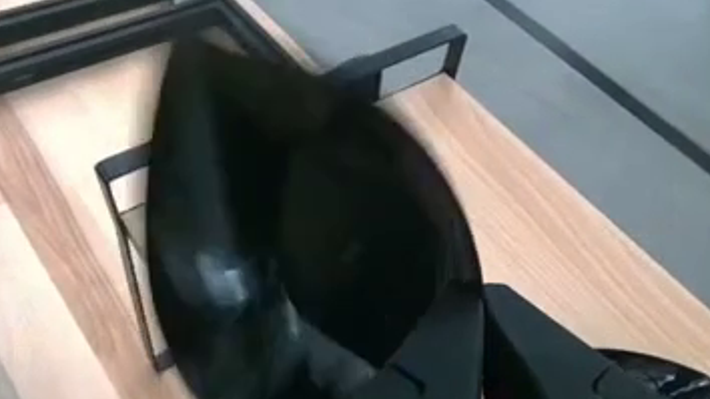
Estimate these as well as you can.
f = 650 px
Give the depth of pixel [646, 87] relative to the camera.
190.1cm.
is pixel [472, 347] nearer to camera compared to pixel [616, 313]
Yes.
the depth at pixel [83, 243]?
47.5cm.
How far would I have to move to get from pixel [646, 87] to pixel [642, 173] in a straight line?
39.1cm.
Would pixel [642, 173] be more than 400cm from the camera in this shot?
No.
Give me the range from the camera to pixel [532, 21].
206.8cm.
